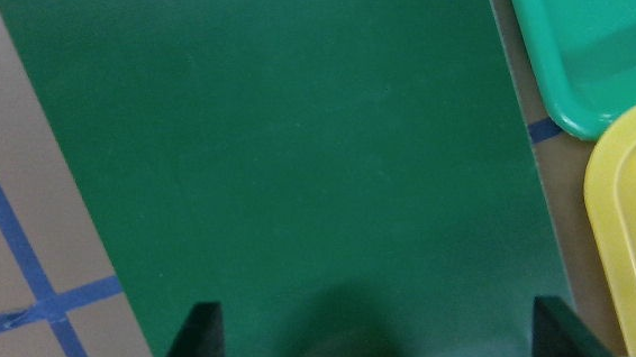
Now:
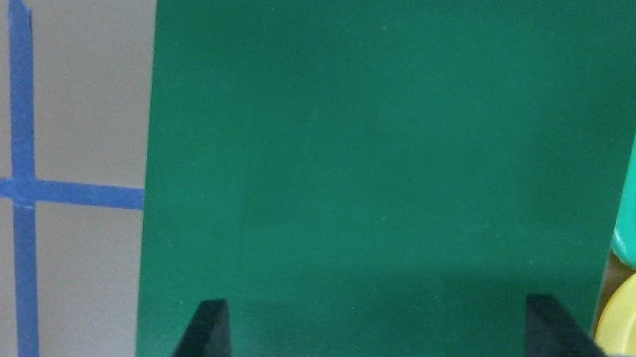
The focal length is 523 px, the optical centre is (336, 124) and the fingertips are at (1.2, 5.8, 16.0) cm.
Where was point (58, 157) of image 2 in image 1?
[66, 268]
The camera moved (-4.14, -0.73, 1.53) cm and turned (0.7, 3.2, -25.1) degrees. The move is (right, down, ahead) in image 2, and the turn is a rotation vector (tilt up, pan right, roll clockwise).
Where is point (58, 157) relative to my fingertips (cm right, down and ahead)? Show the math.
Match in image 1: (66, 268)
Lens distortion: small
Without the rotation = (66, 268) rotated by (-0.7, -3.2, 25.1) degrees = (-11, 140)
Disparity in x = -11 - 58 = -69 px
Pixels from centre = -11 - 336 = -347 px
Depth = (focal length * move right - pixels from centre * move ahead) / disparity = (523 * (-4.14) - (-347) * 1.53) / (-69) = (-2165.22 - (-530.91)) / (-69) = -1634.31 / (-69) = 23.7 cm
Right of the camera = (x - centre x) * depth / focal length = (58 - 336) * 23.7 / 523 = -12.6 cm
Down from the camera = (y - centre y) * depth / focal length = (157 - 124) * 23.7 / 523 = 1.5 cm
From the fingertips = (right, down, depth) - fingertips = (-12.6, 1.5, 23.7) - (1.2, 5.8, 16.0) = (-13.8, -4.3, 7.7) cm
Between the fingers? no
